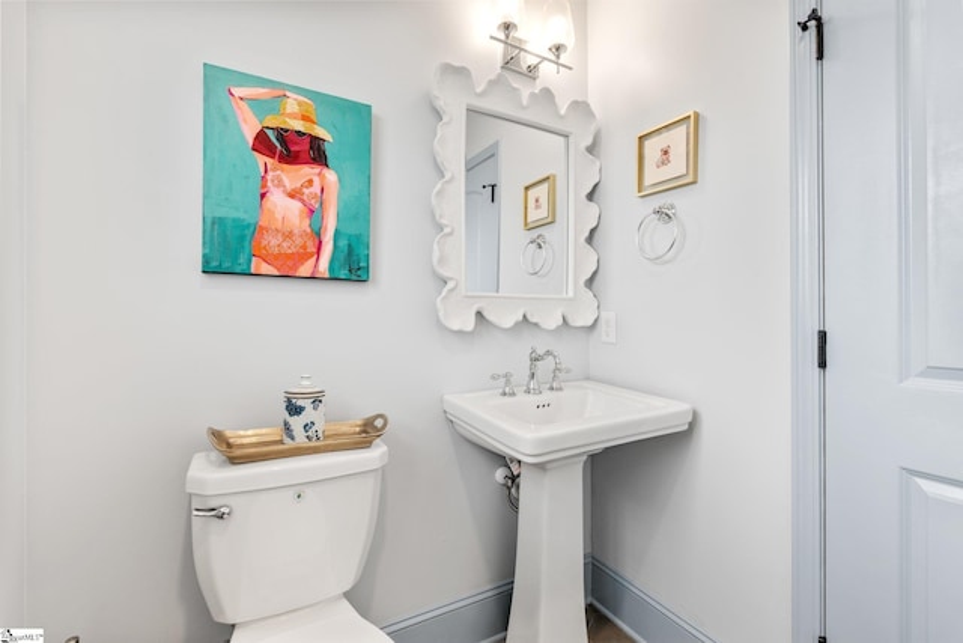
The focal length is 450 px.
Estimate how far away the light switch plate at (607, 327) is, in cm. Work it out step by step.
Endpoints: (607, 311), (607, 343)
Real span ≈ 12.3 cm
Apparent span = 343 − 311 = 32 px
Depth = focal length × real span / apparent span = 450 × 12.3 / 32 = 173.0 cm
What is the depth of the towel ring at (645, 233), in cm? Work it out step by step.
Endpoints: (658, 204), (658, 261)
Real span ≈ 19.0 cm
Apparent span = 261 − 204 = 57 px
Depth = focal length × real span / apparent span = 450 × 19.0 / 57 = 150.0 cm
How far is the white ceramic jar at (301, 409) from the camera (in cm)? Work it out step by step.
Endpoints: (304, 375), (303, 443)
Real span ≈ 17.1 cm
Apparent span = √((304 − 303)² + (443 − 375)²) = 68 px
Depth = focal length × real span / apparent span = 450 × 17.1 / 68 = 113.2 cm
